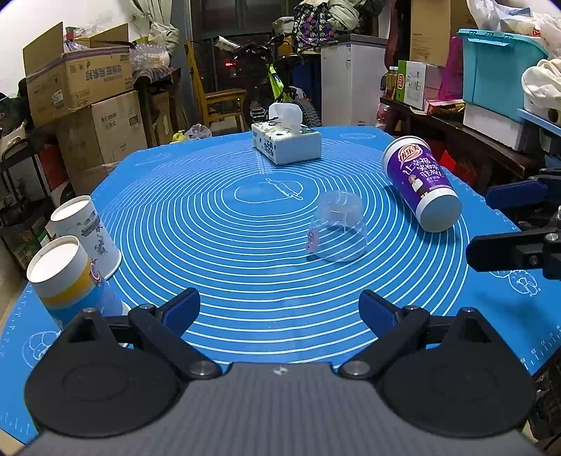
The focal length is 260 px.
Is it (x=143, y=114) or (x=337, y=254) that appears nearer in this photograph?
(x=337, y=254)

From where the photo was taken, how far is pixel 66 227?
7.37 inches

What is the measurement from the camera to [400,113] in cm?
114.5

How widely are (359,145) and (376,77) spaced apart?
1.088 metres

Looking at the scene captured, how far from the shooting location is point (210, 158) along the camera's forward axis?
0.504m

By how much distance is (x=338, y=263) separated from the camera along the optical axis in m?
0.242

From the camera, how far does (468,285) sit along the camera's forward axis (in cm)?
19.9

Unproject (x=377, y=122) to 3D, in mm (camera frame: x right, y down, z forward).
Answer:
(595, -655, 1444)

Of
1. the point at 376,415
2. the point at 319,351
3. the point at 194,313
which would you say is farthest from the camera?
the point at 319,351

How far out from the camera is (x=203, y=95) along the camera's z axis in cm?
180.0

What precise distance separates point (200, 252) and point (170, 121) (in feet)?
5.515

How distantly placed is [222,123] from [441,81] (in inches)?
86.18

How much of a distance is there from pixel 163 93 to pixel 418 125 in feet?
5.044

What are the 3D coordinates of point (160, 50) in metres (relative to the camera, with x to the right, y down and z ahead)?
(-0.747, -1.104, 1.217)

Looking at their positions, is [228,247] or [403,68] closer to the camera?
[228,247]

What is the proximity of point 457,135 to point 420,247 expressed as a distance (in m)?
0.729

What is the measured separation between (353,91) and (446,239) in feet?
4.551

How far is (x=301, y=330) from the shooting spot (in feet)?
0.603

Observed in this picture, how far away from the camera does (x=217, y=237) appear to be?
285mm

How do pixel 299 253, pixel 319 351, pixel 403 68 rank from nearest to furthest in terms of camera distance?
1. pixel 319 351
2. pixel 299 253
3. pixel 403 68

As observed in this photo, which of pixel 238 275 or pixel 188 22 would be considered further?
pixel 188 22

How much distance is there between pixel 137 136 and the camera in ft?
3.538

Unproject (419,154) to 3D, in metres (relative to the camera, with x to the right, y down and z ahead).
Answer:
(0.173, -0.092, 0.287)
